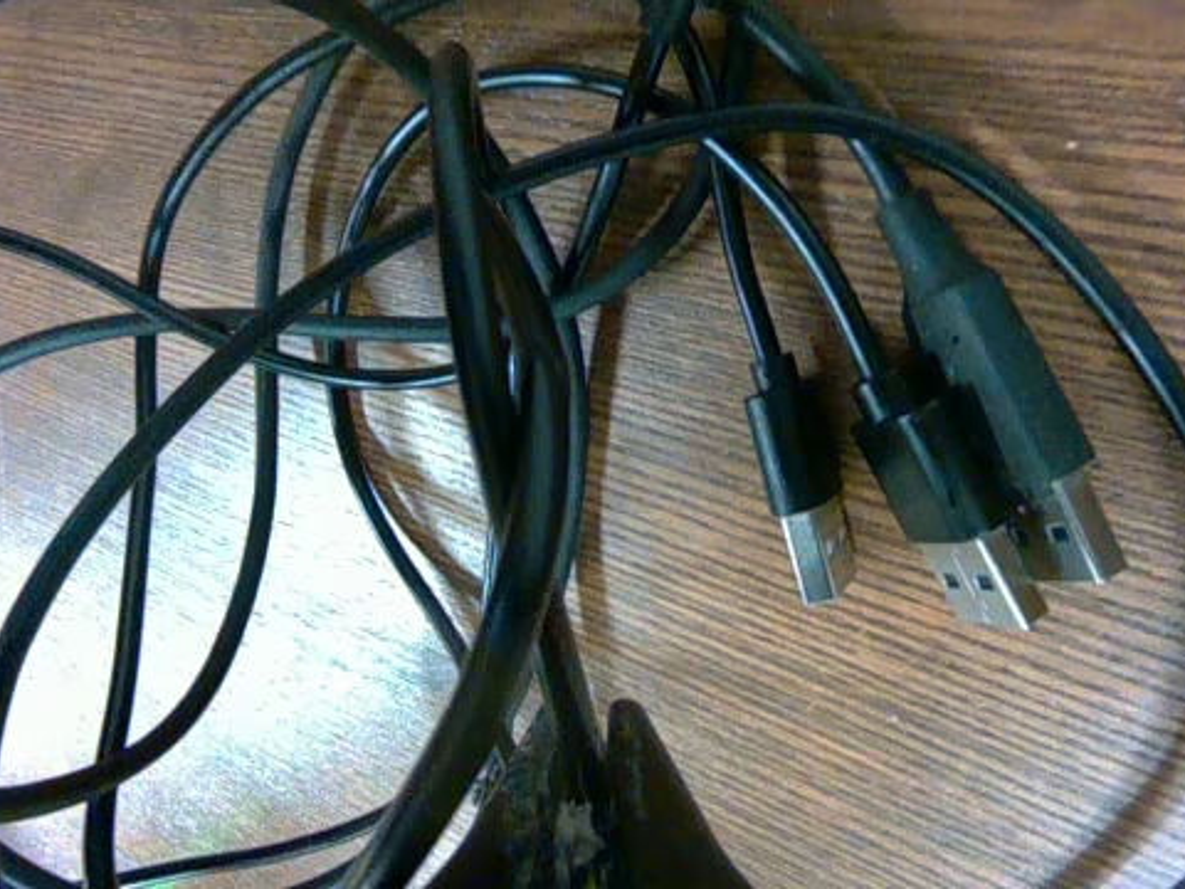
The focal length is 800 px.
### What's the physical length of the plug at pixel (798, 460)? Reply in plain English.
About 3.4 centimeters.

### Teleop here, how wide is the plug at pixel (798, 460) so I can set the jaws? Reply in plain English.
I'd estimate 1.0 centimeters.

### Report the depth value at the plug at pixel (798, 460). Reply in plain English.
It's 10.8 centimeters away.

